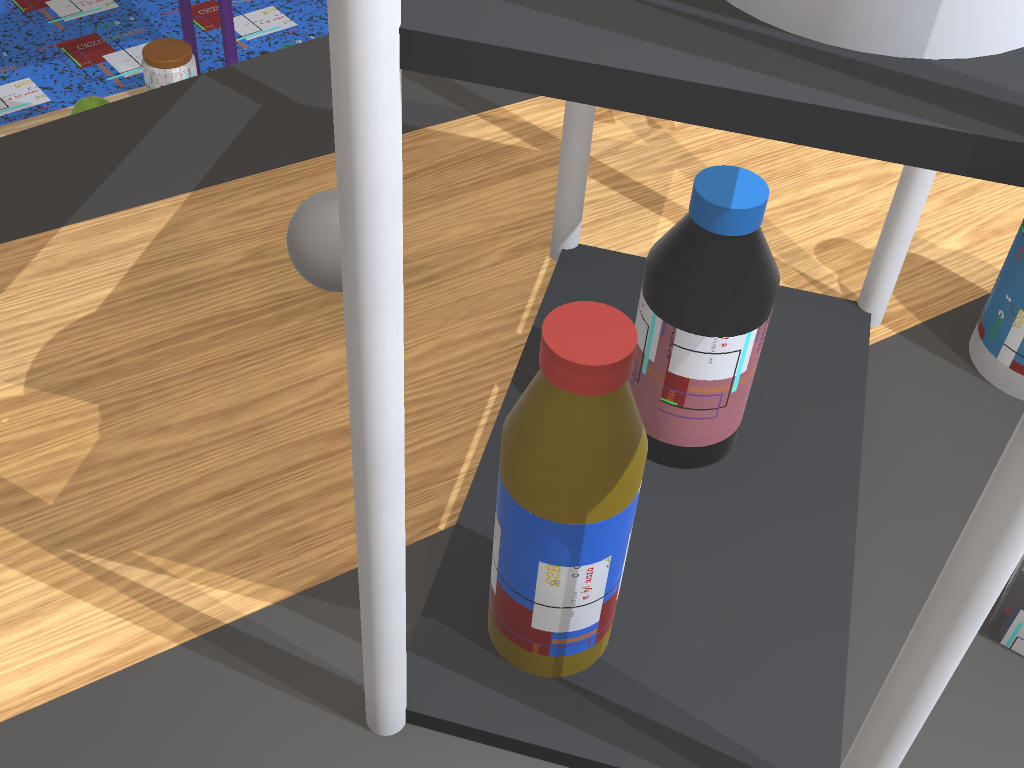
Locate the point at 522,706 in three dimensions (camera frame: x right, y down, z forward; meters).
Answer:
(0.004, 0.123, 0.452)

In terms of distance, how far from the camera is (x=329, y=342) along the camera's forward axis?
60.6cm

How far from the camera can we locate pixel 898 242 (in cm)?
59.9

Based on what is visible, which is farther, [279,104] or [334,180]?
[279,104]

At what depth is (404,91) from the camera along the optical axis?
0.79 metres

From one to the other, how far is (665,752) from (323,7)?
2.14 meters

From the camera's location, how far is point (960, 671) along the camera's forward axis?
0.49 m

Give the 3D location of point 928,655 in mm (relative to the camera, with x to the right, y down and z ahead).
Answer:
(118, 77, 336)

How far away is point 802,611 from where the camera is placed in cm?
49.1

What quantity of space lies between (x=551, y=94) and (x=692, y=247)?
0.757ft

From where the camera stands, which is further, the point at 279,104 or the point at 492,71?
the point at 279,104

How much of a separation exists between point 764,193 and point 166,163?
15.60 inches

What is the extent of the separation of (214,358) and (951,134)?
0.43 m

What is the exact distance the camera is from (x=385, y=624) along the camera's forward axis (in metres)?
0.40

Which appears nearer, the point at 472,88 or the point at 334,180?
the point at 334,180

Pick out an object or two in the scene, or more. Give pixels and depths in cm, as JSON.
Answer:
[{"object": "bottle", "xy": [567, 494], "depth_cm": 38.5}]

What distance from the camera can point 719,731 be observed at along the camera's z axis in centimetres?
44.9

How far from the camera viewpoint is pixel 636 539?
513 millimetres
